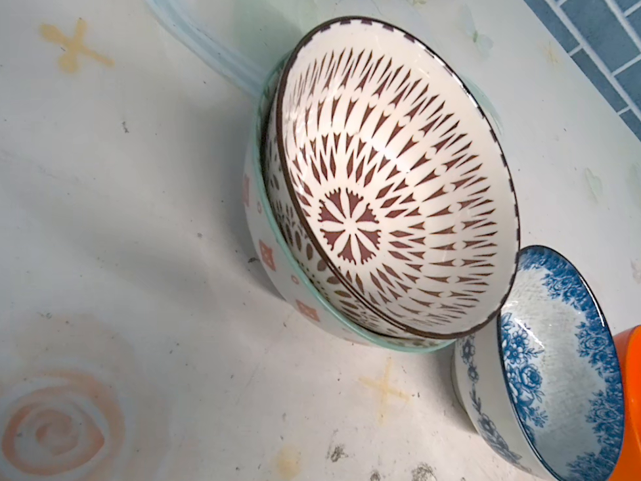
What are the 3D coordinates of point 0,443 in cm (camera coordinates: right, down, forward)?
(-9.3, 5.6, 12.9)

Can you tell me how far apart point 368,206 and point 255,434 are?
0.365 ft

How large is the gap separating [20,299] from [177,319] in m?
0.048

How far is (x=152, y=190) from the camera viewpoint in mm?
184

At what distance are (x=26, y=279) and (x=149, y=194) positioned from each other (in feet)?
0.169

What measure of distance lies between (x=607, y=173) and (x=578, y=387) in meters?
0.347

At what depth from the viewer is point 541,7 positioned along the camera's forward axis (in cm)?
52.8

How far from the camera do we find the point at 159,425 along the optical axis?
153 millimetres

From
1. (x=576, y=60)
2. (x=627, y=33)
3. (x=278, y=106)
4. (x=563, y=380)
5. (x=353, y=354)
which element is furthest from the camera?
(x=576, y=60)

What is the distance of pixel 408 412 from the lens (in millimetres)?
216

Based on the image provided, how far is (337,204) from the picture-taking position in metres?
0.209

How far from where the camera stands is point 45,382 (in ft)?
0.463

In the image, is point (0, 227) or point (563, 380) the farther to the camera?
point (563, 380)

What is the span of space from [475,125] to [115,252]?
0.158 m

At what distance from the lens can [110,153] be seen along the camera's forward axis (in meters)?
0.180

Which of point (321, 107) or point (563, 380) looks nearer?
point (321, 107)

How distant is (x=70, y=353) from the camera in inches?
5.81

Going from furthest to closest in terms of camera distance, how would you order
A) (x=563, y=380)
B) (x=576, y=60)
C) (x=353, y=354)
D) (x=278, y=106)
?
(x=576, y=60) > (x=563, y=380) > (x=353, y=354) > (x=278, y=106)

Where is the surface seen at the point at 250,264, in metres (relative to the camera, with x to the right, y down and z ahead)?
(-0.030, 0.011, 0.196)

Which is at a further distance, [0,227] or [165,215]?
[165,215]

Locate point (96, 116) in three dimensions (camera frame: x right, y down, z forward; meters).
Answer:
(-0.084, -0.042, 0.182)

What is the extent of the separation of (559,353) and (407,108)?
0.165 metres

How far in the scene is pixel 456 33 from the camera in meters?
0.378
